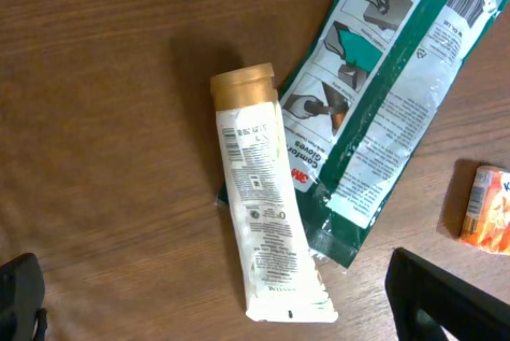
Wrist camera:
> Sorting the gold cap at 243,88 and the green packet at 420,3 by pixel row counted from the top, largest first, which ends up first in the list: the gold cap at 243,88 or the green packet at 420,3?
the gold cap
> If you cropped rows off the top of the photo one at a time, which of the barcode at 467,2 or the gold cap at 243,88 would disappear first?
the barcode
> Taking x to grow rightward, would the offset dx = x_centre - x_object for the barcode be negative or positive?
negative
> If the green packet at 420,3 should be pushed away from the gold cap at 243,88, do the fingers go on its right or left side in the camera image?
left
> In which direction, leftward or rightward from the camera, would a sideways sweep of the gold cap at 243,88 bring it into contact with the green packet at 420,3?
rightward
